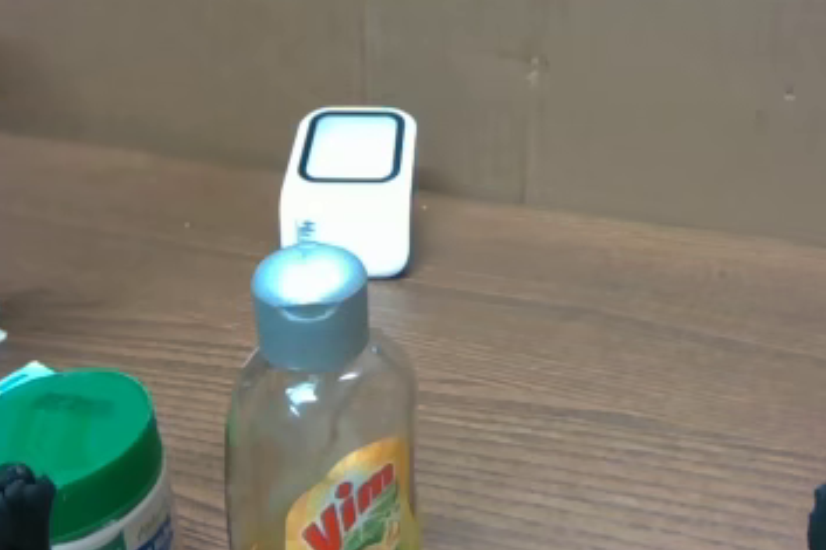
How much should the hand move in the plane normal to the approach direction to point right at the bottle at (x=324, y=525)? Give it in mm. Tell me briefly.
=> It's 36 mm to the left and 93 mm down.
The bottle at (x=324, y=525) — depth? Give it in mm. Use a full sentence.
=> Measured from the camera, the bottle at (x=324, y=525) is 213 mm away.
